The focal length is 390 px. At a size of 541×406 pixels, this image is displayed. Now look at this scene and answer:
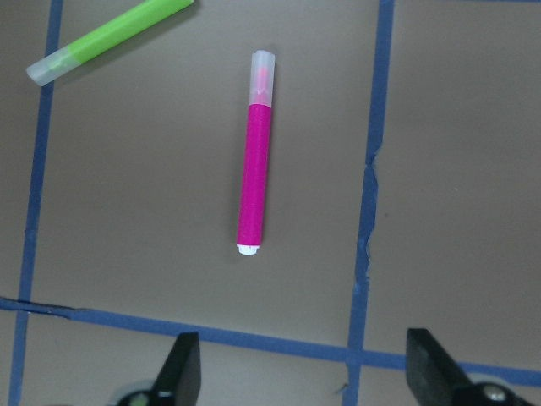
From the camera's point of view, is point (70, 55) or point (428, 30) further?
point (70, 55)

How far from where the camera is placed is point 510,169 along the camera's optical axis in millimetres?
245

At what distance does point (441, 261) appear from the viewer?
0.817ft

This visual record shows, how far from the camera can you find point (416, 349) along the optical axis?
5.47 inches

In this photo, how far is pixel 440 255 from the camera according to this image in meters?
0.249

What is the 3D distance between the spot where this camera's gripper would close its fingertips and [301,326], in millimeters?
103

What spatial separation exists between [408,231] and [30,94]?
291 millimetres

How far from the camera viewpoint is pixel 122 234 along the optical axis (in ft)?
0.922

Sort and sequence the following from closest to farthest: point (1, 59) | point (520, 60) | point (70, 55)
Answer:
point (520, 60) < point (70, 55) < point (1, 59)

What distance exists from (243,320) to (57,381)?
148mm

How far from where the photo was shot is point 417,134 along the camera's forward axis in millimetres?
254

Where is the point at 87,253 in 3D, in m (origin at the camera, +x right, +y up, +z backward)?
(-0.133, -0.036, -0.284)

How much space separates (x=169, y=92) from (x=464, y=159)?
204mm

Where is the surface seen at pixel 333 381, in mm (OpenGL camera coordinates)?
(40, -115, -256)

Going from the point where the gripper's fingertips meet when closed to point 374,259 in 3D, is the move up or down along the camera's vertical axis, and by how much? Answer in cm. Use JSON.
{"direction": "up", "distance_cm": 2.2}

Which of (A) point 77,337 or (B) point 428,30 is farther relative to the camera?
(A) point 77,337

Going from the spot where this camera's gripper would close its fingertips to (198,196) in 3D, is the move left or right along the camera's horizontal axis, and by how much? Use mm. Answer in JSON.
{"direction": "left", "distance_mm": 63}

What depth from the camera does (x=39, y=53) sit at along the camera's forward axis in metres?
0.294

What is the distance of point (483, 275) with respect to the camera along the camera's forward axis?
0.804ft

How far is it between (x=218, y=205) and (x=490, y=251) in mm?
178

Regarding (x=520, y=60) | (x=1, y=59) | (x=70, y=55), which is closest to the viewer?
(x=520, y=60)

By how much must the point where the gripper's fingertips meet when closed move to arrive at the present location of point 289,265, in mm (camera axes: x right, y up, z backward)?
(0, 17, -103)

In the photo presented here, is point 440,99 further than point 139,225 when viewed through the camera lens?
No

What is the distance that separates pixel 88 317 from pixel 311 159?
0.195 metres

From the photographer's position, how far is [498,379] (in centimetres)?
24.1

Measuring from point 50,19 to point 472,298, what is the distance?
1.169 feet

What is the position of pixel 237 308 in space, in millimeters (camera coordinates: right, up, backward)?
(-23, -71, -268)
